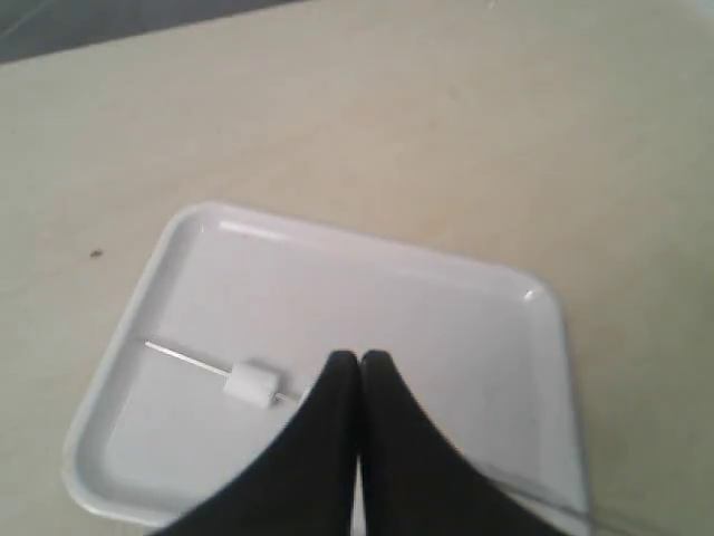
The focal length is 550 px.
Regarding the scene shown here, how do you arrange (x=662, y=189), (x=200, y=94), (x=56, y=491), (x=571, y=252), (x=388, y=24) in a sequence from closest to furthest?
(x=56, y=491)
(x=571, y=252)
(x=200, y=94)
(x=662, y=189)
(x=388, y=24)

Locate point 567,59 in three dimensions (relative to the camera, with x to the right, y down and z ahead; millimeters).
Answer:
(220, -190, 576)

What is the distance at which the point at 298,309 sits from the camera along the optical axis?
33.4 centimetres

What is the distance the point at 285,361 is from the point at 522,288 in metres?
0.165

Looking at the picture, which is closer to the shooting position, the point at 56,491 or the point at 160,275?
the point at 56,491

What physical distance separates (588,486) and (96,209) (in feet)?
1.096

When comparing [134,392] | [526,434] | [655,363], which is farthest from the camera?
[655,363]

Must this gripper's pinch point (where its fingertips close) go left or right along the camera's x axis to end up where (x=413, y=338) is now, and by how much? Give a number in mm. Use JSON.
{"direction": "right", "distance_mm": 34}

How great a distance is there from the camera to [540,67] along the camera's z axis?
0.559 meters

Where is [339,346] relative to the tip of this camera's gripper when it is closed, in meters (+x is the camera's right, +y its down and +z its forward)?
(-0.011, 0.030, 0.205)

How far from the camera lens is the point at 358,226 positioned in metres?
0.387

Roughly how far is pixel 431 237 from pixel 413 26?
27.4 centimetres

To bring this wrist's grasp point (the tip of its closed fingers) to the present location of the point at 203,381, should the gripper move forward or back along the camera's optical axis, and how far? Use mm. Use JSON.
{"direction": "forward", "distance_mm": 179}

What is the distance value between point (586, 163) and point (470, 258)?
6.82 inches

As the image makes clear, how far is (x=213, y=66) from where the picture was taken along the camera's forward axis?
461 mm

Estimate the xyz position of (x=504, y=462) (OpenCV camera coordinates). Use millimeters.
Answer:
(81, 120, 301)

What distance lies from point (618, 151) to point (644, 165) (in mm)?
25

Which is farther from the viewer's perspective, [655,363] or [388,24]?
[388,24]

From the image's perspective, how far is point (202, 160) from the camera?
396 mm

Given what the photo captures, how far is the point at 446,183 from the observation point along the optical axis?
43.1cm

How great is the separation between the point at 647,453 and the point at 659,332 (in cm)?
9.1

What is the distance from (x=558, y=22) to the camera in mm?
621

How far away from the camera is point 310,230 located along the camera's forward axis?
36.8cm

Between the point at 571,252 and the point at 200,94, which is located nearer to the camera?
the point at 571,252

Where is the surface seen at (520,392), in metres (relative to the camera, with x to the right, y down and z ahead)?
(0.098, 0.089, 0.328)

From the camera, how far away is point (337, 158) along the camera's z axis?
425 mm

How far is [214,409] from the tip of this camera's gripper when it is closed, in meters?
0.195
